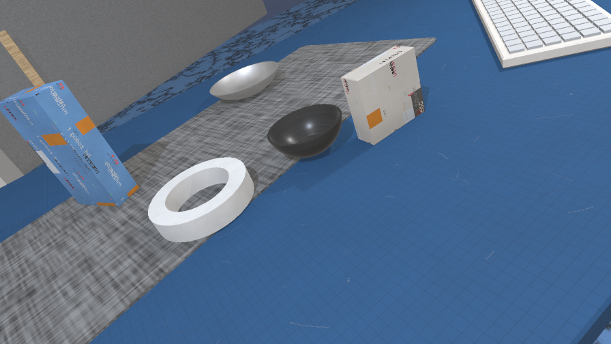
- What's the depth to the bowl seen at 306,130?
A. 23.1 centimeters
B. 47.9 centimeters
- B
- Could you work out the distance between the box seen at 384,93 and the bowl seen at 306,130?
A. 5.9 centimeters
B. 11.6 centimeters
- B
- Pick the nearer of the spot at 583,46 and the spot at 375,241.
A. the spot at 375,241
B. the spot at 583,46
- A
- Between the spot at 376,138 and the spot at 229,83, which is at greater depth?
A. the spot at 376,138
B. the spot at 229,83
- B
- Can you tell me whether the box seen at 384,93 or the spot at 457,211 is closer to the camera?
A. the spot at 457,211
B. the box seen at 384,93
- A
